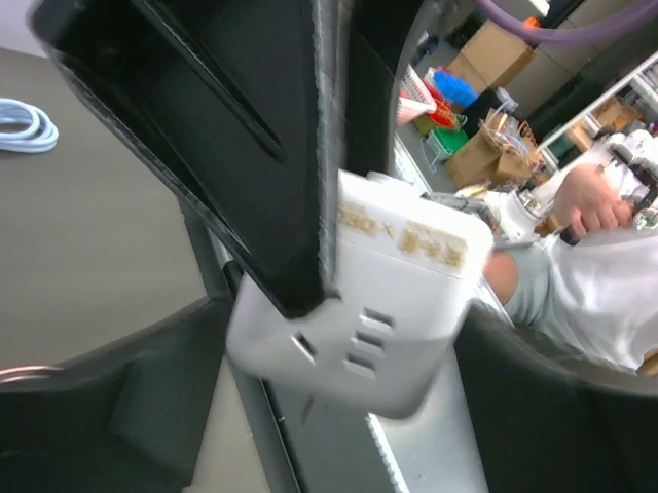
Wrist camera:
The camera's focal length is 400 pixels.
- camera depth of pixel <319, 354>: 10.4 cm.
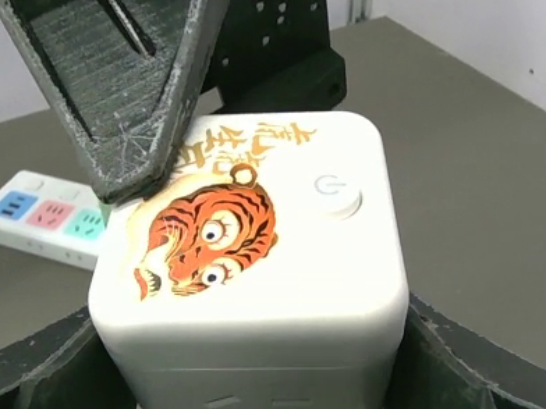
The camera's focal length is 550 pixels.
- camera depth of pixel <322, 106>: 22.0 cm.
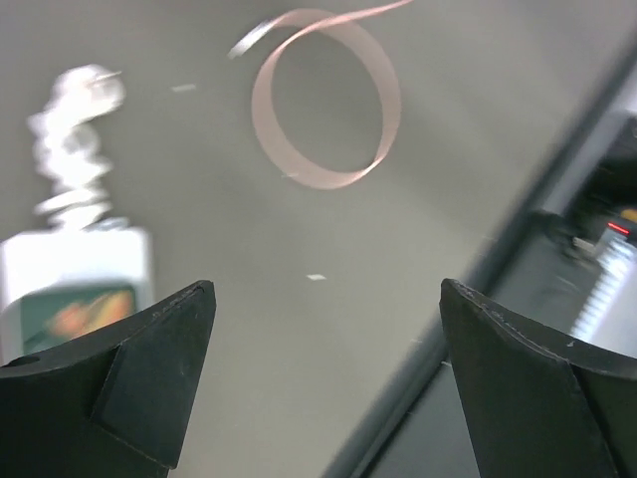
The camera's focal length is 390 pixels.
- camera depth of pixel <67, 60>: 27.7 cm.
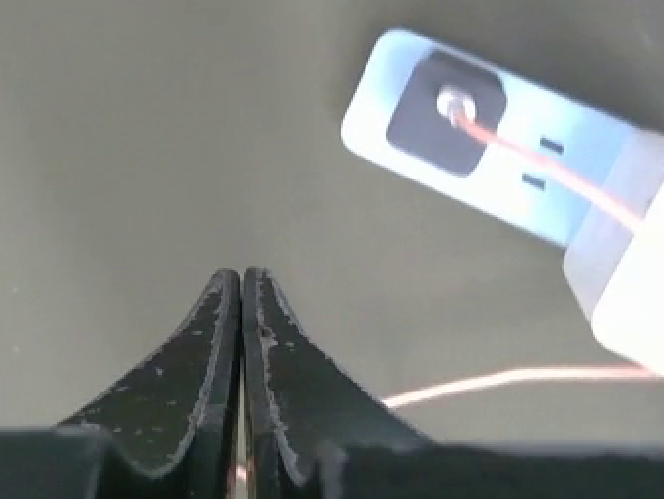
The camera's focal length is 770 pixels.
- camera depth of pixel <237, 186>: 30.2 cm.
